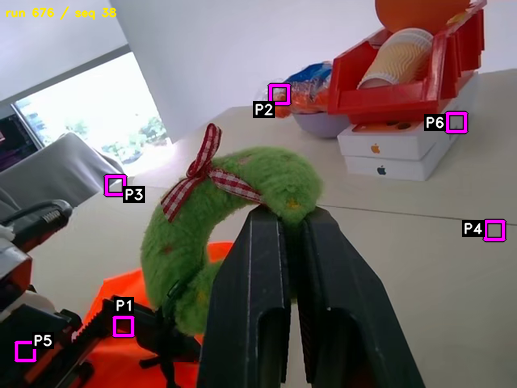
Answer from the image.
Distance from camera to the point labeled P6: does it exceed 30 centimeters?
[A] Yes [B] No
[A] Yes
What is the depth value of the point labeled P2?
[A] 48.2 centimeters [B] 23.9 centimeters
[A] 48.2 centimeters
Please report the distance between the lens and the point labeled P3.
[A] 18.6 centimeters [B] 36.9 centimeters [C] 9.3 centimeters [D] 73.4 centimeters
[D] 73.4 centimeters
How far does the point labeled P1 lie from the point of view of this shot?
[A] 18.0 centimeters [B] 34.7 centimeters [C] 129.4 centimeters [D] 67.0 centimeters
[A] 18.0 centimeters
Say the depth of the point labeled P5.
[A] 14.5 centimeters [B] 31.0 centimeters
[A] 14.5 centimeters
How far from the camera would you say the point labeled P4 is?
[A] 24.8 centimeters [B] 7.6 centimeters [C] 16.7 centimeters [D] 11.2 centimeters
[A] 24.8 centimeters
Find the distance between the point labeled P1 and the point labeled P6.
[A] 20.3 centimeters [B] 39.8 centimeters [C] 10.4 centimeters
[B] 39.8 centimeters
